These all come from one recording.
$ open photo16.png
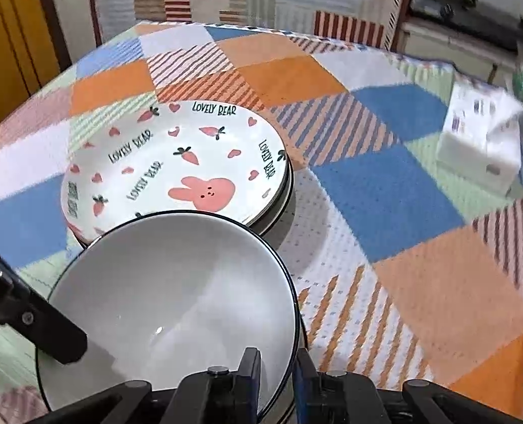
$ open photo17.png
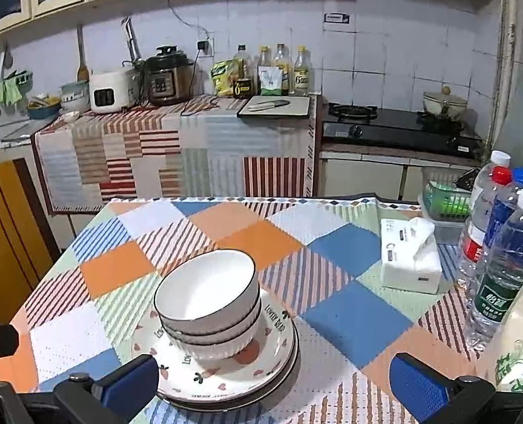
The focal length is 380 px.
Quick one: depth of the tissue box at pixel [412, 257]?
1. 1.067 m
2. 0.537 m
2

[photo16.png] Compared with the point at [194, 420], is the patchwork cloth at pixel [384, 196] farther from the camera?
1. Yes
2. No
1

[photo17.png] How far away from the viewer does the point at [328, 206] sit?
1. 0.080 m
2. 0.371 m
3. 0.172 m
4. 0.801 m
4

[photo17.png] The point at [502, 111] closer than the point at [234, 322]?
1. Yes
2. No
2

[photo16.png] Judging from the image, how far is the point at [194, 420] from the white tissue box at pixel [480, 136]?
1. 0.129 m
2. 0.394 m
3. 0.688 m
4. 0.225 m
2

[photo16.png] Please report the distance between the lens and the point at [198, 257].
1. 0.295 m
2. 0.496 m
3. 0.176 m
3

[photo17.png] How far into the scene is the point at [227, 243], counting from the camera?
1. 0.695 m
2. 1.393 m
1

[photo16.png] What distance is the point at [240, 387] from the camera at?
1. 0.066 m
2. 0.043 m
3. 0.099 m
3

